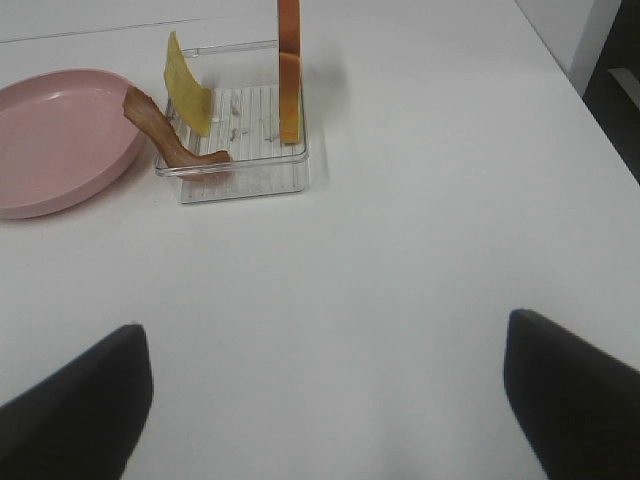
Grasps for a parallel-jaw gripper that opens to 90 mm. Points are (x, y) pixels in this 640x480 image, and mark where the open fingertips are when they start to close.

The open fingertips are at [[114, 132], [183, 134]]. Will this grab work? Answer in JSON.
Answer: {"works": true}

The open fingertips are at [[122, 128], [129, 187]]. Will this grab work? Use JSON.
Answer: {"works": false, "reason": "slips"}

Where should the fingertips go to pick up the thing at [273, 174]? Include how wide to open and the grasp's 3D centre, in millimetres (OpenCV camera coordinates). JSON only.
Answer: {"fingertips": [[215, 201], [239, 145]], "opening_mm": 75, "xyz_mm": [-87, -47, 473]}

